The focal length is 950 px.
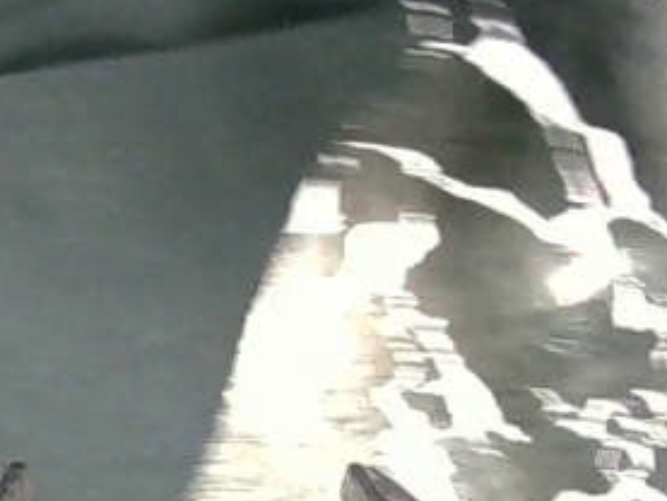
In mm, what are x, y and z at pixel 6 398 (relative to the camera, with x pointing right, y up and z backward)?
(-75, -33, -206)

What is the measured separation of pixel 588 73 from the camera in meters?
0.16

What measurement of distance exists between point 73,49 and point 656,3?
94 millimetres

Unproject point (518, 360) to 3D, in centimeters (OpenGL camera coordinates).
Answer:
(3.6, -2.2, -19.0)

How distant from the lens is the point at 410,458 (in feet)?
0.67

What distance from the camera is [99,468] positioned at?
21.3 centimetres

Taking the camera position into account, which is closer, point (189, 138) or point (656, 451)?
point (189, 138)

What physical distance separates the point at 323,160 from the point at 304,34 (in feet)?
0.07

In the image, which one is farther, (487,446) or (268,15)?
(487,446)

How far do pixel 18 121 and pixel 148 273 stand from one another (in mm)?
38

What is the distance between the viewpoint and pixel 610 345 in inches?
7.36

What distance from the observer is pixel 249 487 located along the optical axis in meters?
0.21

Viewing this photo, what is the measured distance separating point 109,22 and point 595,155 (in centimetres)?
8.5

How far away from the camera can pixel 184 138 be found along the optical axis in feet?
0.56

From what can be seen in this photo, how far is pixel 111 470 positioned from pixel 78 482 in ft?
0.03

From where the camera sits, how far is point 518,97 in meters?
0.17

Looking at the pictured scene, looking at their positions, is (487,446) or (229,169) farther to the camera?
(487,446)

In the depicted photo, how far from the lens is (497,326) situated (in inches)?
7.35

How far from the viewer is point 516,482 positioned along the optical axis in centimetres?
20.5

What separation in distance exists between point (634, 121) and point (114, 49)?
0.288ft

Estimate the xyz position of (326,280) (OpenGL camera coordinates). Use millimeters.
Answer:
(-2, -6, -185)
